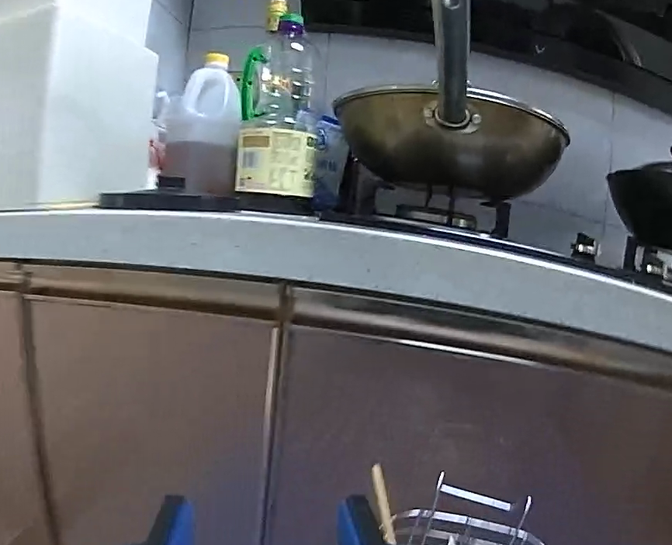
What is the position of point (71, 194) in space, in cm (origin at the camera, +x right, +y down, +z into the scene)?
(-25.2, -8.8, 41.4)

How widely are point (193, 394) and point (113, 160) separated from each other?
0.288 m

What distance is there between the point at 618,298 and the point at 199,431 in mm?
375

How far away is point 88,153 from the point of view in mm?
434

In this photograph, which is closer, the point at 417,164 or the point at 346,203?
the point at 417,164

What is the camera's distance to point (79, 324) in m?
0.384

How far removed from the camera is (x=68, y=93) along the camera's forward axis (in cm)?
38.8

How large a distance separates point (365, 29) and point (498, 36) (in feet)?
0.811

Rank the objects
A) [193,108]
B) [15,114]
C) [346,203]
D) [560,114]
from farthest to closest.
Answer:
1. [560,114]
2. [346,203]
3. [193,108]
4. [15,114]

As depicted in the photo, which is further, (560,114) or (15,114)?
(560,114)

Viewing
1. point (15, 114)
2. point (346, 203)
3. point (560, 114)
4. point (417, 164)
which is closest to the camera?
point (15, 114)

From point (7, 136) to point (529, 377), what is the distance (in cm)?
51.2

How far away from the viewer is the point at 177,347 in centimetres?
38.0

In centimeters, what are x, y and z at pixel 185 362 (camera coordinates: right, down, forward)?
(-12.7, 7.4, 38.1)

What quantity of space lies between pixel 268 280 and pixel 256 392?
95 millimetres

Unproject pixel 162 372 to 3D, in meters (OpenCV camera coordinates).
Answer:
(-0.149, 0.083, 0.384)

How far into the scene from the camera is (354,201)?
73.1 cm

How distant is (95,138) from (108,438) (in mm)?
312

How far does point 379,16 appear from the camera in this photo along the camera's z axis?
799 millimetres

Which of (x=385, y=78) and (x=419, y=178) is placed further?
(x=385, y=78)

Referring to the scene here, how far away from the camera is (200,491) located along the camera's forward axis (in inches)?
15.68

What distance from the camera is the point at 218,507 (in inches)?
15.71

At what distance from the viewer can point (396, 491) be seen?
0.382 m
